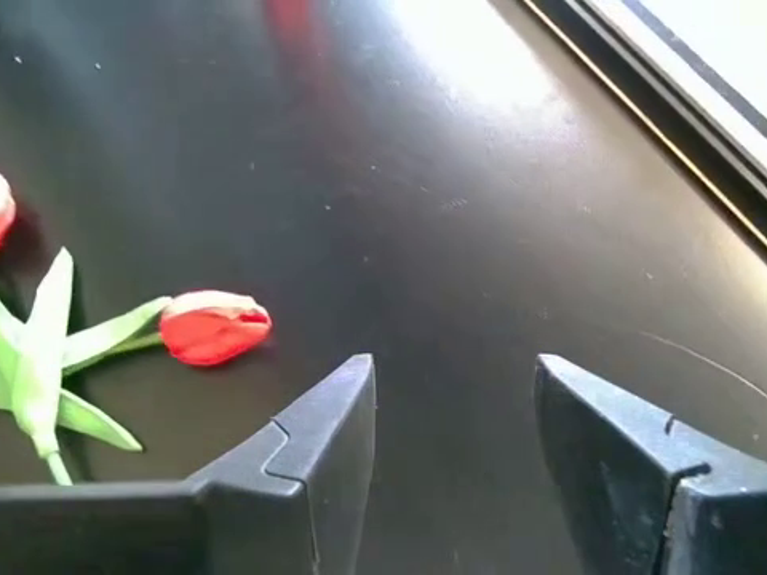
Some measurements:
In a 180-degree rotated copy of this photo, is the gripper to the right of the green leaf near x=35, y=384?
no
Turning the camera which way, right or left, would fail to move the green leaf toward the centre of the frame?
right
